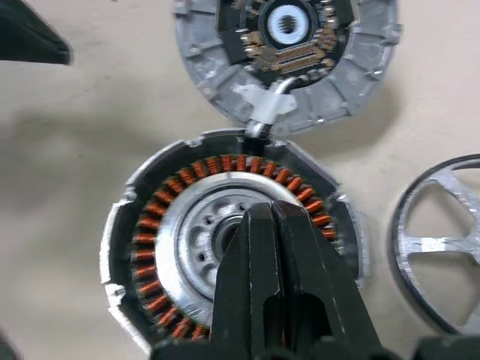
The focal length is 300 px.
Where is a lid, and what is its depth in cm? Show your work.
Position in the image: (241, 46)
Endpoints: (187, 67), (386, 67)
Size in pixels = 386 - 187 = 199 px
Actual size ≈ 8.5 cm
Depth = focal length · actual size / size in pixels = 300 · 8.5 / 199 = 12.8 cm
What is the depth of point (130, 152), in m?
0.151
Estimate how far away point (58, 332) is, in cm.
12.1
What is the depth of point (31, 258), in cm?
13.2
